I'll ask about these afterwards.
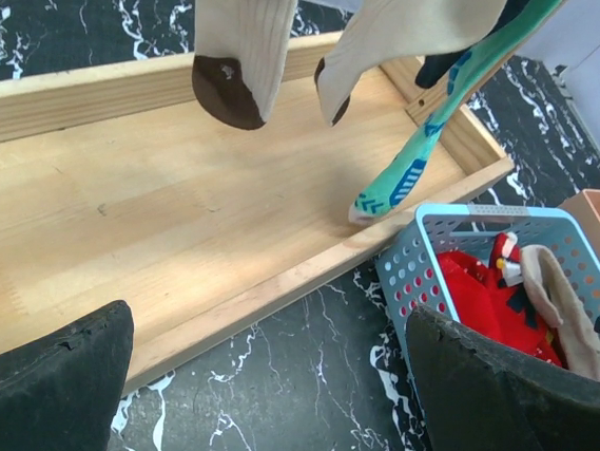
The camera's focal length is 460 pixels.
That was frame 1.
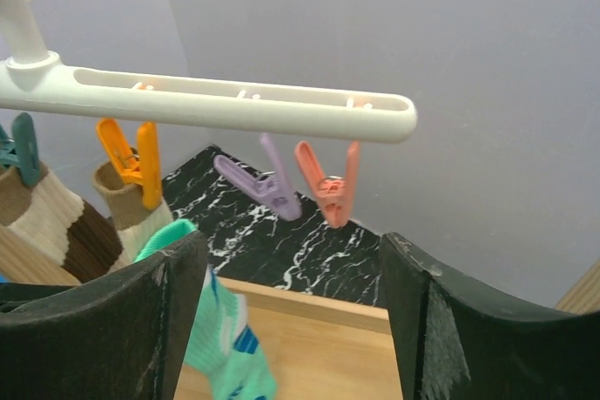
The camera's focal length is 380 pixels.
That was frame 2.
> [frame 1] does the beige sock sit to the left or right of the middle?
right
